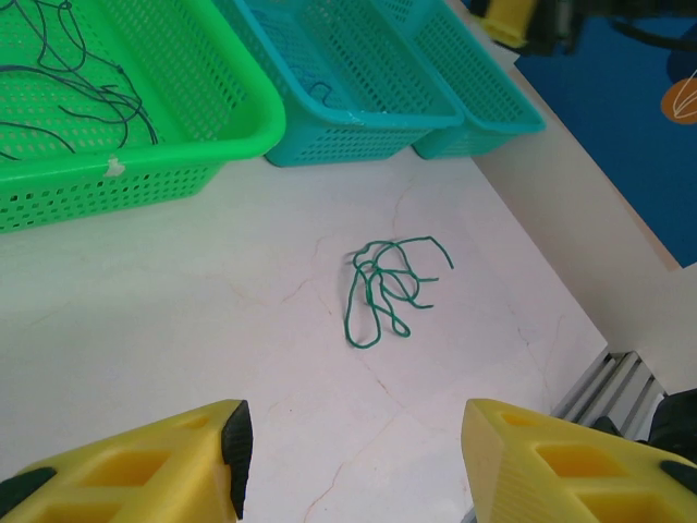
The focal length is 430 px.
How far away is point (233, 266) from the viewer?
1.130 feet

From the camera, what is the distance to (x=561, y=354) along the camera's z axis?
21.33 inches

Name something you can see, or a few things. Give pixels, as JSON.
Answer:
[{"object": "green cable", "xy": [387, 287]}]

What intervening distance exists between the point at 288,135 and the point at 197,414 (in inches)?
13.29

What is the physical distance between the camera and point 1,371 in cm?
22.7

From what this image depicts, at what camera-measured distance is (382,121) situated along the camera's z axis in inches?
15.34

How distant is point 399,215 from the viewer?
51.2 centimetres

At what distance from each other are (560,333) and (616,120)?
34.0 cm

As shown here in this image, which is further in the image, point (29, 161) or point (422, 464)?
point (422, 464)

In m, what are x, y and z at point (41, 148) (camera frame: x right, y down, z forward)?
(-0.219, -0.080, 0.302)

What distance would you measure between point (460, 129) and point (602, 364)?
15.66 inches

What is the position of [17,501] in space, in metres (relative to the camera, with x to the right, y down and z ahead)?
(-0.044, 0.032, 0.057)

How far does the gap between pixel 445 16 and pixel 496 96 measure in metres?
0.180

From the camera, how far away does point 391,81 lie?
556 mm

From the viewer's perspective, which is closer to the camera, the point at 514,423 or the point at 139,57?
the point at 514,423

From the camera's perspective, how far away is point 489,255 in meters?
0.578

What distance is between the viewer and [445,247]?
52.9 cm

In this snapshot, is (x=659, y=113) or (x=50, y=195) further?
(x=659, y=113)
